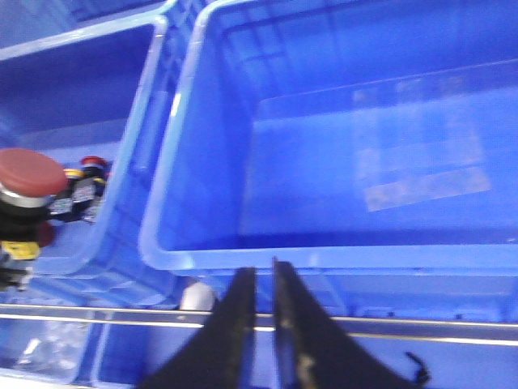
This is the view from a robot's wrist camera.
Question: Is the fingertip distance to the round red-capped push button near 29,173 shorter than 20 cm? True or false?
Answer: true

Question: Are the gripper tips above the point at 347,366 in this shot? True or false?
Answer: true

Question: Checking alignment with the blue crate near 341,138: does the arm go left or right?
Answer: right

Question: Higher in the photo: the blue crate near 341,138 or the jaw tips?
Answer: the blue crate near 341,138

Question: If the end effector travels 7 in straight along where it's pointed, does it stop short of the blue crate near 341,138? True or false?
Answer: true

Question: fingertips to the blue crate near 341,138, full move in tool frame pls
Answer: 10.3 cm to the right, 5.3 cm down, 40.6 cm forward

